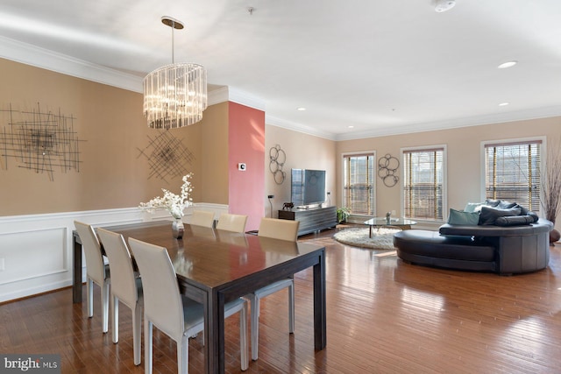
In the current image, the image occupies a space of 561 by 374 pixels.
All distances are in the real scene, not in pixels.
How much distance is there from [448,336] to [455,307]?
657 mm

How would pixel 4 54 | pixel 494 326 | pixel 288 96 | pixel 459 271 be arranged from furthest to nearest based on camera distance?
pixel 288 96, pixel 459 271, pixel 4 54, pixel 494 326

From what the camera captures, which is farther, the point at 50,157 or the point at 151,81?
the point at 50,157

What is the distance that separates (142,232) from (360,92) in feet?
12.8

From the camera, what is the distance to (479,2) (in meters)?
2.33

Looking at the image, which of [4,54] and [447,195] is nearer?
[4,54]

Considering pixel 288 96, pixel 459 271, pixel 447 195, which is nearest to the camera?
pixel 459 271

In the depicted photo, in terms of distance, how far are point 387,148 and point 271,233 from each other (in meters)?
6.11

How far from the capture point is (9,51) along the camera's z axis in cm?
303

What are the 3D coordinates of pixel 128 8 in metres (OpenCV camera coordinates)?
(-1.31, -1.54, 2.41)

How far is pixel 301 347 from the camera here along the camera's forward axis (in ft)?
7.21

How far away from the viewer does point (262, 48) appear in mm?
3148

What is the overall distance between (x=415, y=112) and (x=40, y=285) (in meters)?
6.92

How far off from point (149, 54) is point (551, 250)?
724 centimetres

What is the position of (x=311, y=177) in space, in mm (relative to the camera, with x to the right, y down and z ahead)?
(792, -245, 7125)

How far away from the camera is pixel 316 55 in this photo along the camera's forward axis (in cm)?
333

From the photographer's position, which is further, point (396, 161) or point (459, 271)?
point (396, 161)

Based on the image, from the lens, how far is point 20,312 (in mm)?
2805

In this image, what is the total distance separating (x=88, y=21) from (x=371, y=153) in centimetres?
706

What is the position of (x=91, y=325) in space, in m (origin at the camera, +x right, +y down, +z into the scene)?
(-1.72, 1.26, 2.54)

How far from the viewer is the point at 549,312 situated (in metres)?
2.74

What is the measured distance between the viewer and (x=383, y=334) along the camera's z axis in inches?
93.2

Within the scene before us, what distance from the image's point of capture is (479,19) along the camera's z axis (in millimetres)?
2592
